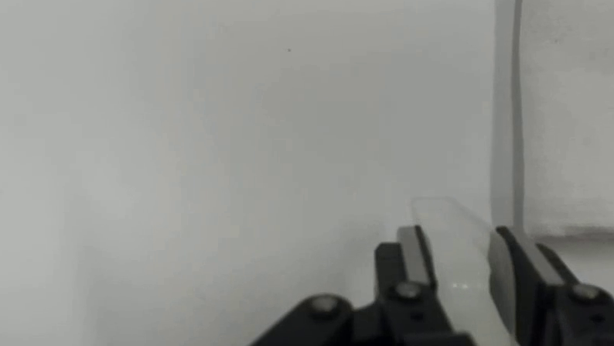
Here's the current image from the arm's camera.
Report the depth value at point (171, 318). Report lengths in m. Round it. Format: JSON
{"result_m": 0.24}
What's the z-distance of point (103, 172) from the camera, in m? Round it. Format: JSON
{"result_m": 0.24}
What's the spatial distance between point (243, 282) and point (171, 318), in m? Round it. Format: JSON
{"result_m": 0.03}
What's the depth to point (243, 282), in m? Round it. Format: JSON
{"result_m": 0.23}
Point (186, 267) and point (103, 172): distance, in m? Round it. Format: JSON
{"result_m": 0.05}
